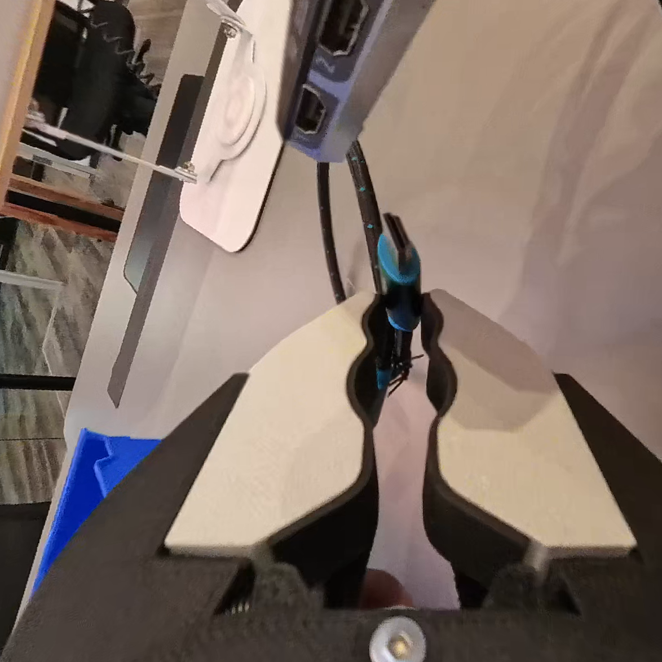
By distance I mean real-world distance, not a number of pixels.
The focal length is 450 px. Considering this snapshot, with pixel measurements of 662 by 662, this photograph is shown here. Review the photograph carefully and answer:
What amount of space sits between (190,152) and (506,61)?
0.38 m

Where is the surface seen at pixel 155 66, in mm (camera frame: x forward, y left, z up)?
(3062, 1031, 1658)

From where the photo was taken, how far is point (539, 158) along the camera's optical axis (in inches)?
7.68

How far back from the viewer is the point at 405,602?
0.22m

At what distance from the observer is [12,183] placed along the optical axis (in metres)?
2.42

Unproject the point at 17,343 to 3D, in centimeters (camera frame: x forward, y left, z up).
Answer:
(508.3, 297.3, -11.3)

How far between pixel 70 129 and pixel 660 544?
6.845 feet

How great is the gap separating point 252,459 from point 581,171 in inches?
7.15

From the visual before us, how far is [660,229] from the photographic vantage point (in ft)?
0.50

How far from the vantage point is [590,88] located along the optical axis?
0.592 feet

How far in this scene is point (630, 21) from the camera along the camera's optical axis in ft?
0.56

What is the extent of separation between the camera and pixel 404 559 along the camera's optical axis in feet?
0.74

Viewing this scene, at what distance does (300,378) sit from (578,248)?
0.14 meters

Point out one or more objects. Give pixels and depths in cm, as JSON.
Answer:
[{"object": "grey table", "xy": [564, 318], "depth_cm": 17.7}, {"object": "blue-collared HDMI plug", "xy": [397, 259], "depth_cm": 11.7}]

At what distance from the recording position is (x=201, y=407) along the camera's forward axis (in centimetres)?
9.1
